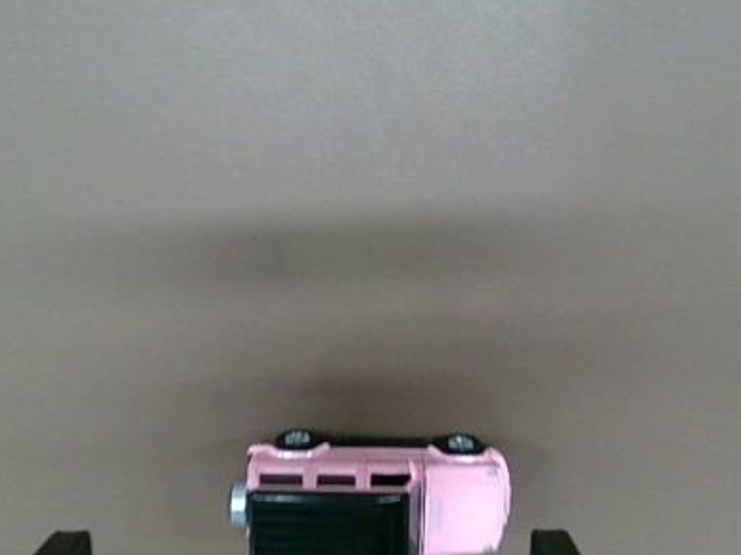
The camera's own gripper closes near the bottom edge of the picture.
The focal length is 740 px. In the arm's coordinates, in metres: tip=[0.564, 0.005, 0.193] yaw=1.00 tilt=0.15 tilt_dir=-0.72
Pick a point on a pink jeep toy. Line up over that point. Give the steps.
Pink jeep toy: pixel (326, 502)
Spot straight below the gripper: (347, 299)
Error right in the picture ~ -0.010 m
Error up in the picture ~ -0.078 m
Picture right, in the arm's axes = (cos(yaw), sin(yaw)) = (cos(1.00), sin(1.00)) = (0.540, 0.841)
Picture up, in the arm's axes = (-sin(yaw), cos(yaw)) = (-0.841, 0.540)
Move = error right * picture right + error up * picture up = -0.010 * (0.540, 0.841) + (-0.078) * (-0.841, 0.540) = (0.060, -0.051) m
New position = tip + move = (0.564, 0.005) + (0.060, -0.051) = (0.624, -0.046) m
Length of the move = sqrt(0.060**2 + (-0.051)**2) = 0.079 m
Lined up before the move (within 0.02 m)? 0.079 >= 0.02, so no
